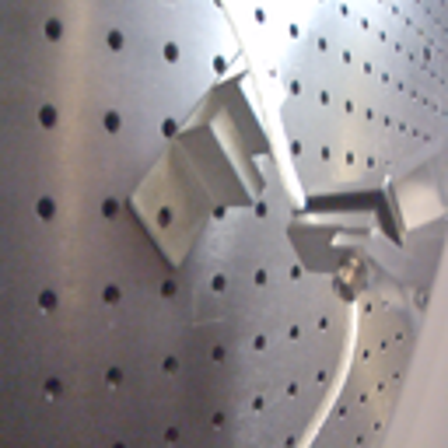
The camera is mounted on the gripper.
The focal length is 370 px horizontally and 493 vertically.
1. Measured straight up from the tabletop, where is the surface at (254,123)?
0.025 m
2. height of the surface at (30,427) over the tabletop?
0.000 m
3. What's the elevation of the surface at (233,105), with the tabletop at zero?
0.019 m
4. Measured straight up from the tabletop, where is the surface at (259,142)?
0.021 m
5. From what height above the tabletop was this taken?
0.136 m
